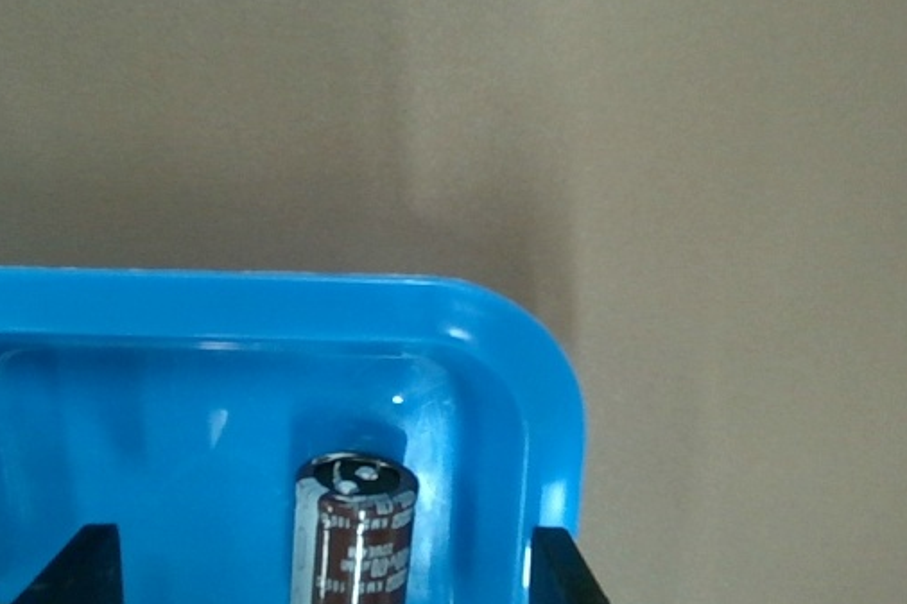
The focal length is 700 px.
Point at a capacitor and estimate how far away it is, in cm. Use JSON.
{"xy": [352, 563], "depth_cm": 15.7}
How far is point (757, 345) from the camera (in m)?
0.182
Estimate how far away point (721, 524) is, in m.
0.192
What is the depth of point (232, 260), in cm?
17.7
